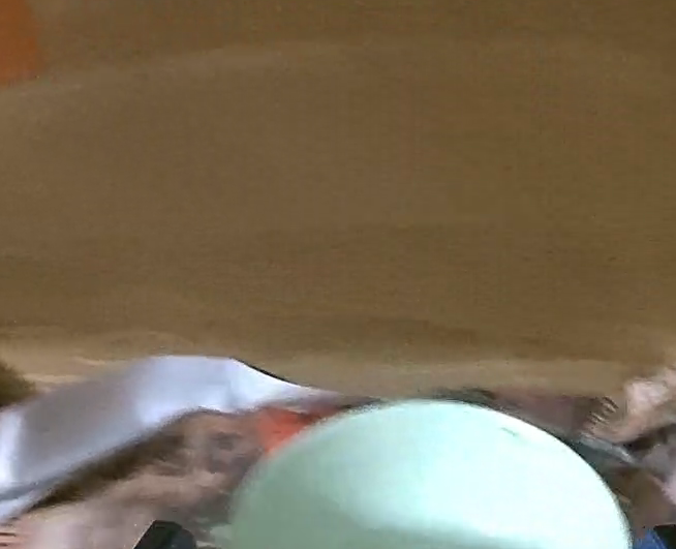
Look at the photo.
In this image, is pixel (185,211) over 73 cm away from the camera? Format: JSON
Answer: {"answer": false}
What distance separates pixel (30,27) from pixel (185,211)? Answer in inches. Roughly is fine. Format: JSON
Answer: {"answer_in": 5}
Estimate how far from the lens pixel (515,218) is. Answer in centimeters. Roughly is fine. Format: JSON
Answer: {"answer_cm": 28}
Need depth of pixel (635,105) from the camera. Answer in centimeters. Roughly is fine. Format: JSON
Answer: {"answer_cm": 25}
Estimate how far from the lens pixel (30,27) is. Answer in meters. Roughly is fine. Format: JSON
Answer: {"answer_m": 0.26}
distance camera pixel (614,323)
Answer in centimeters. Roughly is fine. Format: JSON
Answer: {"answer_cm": 30}
